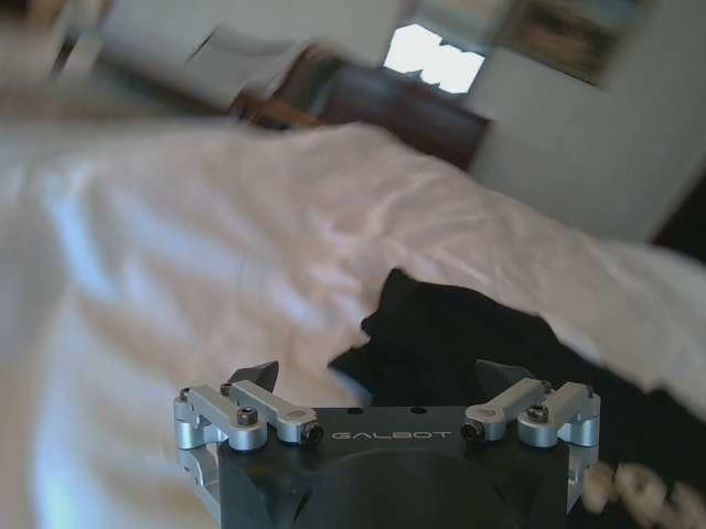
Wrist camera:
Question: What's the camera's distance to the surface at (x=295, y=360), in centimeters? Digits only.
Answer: 31

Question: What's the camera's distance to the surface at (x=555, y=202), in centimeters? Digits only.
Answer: 344

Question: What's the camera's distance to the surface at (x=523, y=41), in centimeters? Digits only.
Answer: 311

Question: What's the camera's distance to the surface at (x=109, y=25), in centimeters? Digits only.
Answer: 292

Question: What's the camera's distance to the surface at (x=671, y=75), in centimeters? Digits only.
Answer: 302

